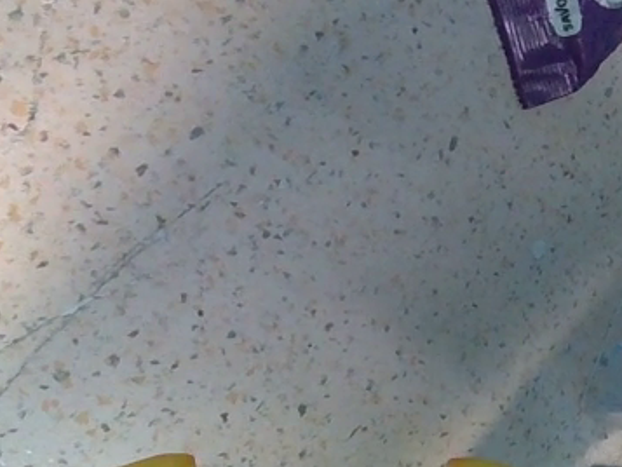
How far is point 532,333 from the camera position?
27.6 centimetres

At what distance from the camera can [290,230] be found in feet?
0.695

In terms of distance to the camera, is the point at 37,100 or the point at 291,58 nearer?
the point at 37,100

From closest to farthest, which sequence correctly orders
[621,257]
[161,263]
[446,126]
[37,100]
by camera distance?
[37,100] → [161,263] → [446,126] → [621,257]

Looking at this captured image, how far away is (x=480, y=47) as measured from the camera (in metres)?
0.239

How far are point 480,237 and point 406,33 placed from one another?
80mm

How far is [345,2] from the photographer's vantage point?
0.687 feet

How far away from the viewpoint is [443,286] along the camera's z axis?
247 millimetres

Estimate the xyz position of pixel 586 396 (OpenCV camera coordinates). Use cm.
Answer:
(12.3, 7.3, 30.0)

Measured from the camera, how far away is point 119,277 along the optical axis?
187 mm

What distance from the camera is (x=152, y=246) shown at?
0.190 metres

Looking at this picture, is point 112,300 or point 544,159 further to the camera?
point 544,159

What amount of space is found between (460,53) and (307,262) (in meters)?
0.091

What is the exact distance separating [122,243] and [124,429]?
0.178 ft

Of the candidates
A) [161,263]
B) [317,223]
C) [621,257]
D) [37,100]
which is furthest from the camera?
[621,257]

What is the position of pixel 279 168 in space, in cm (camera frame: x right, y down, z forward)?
(-1.0, -2.0, 20.6)

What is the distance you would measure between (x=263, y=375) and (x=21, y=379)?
72 millimetres

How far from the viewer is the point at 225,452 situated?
0.694 ft

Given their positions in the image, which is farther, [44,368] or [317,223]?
[317,223]

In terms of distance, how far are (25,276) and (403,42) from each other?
13.6cm

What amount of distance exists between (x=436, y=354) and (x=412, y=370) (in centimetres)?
1.2

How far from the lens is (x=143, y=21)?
0.180 m

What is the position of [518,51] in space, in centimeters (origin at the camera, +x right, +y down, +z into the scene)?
(7.4, -6.5, 24.3)
